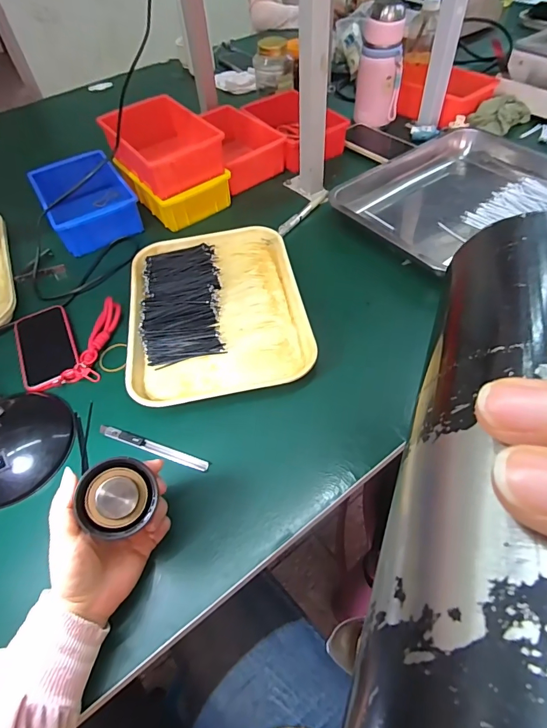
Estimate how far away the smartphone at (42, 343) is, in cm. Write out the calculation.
Edge pixels: (35, 313), (53, 379)
Real size across the line of sight ~ 9.1 cm
Size in pixels = sqrt((53 - 35)**2 + (379 - 313)**2) = 68 px
Focal length ~ 410 px
Distance = focal length * real size / size in pixels = 410 * 9.1 / 68 = 54.9 cm
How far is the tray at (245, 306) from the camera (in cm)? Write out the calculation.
Edge pixels: (127, 345), (317, 345)
Real size across the line of sight ~ 26.3 cm
Size in pixels = 317 - 127 = 190 px
Distance = focal length * real size / size in pixels = 410 * 26.3 / 190 = 56.8 cm
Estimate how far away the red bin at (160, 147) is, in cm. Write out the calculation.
Edge pixels: (124, 166), (214, 126)
Real size across the line of sight ~ 16.6 cm
Size in pixels = sqrt((214 - 124)**2 + (166 - 126)**2) = 98 px
Distance = focal length * real size / size in pixels = 410 * 16.6 / 98 = 69.4 cm
